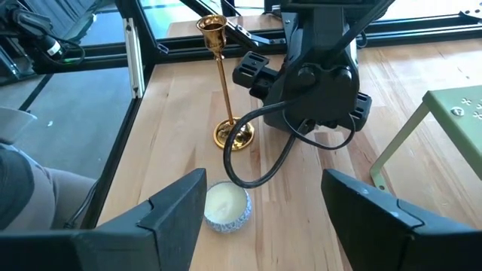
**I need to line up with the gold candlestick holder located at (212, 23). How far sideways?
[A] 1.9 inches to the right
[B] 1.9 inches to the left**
B

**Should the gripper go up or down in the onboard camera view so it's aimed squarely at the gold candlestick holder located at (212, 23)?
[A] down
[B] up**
B

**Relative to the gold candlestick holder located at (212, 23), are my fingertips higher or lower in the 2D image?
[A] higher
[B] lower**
B

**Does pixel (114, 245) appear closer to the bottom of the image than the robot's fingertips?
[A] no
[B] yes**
B

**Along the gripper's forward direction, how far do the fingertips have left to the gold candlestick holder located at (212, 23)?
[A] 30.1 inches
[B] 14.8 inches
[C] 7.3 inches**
C

